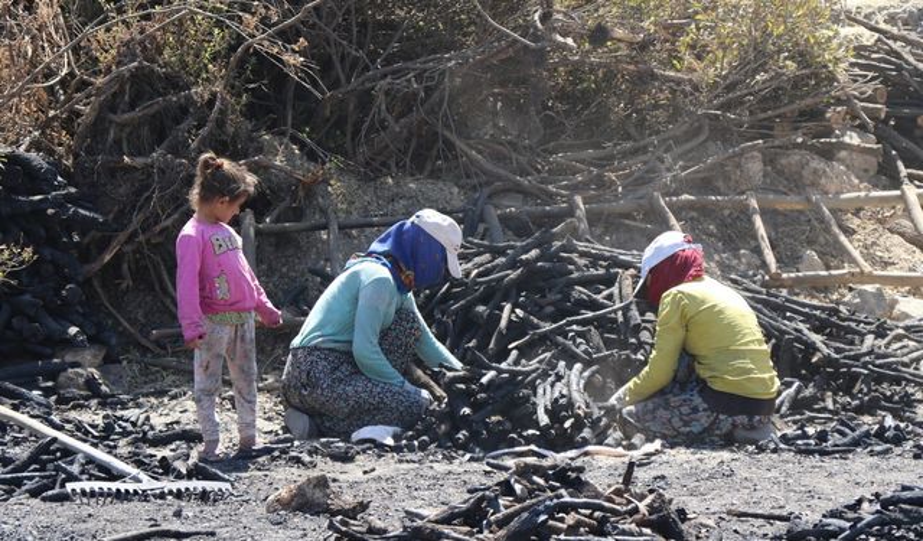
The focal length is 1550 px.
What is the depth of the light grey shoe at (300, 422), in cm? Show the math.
Opposite edges: (299, 411), (299, 440)
True size across the line of sight ≈ 17.5 cm
Size in pixels = 440 − 411 = 29 px
Distance = focal length × true size / size in pixels = 1550 × 17.5 / 29 = 935.3 cm
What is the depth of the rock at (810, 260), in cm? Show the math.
Opposite edges: (797, 266), (825, 266)
True size across the line of sight ≈ 25.1 cm
Size in pixels = 825 − 797 = 28 px
Distance = focal length × true size / size in pixels = 1550 × 25.1 / 28 = 1389.5 cm
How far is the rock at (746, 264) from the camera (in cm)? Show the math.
Opposite edges: (725, 262), (762, 262)
True size across the line of sight ≈ 32.0 cm
Size in pixels = 762 − 725 = 37 px
Distance = focal length × true size / size in pixels = 1550 × 32.0 / 37 = 1340.5 cm
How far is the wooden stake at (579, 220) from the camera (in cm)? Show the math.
Opposite edges: (574, 194), (586, 240)
True size across the line of sight ≈ 37.9 cm
Size in pixels = √((586 − 574)² + (240 − 194)²) = 48 px
Distance = focal length × true size / size in pixels = 1550 × 37.9 / 48 = 1223.9 cm
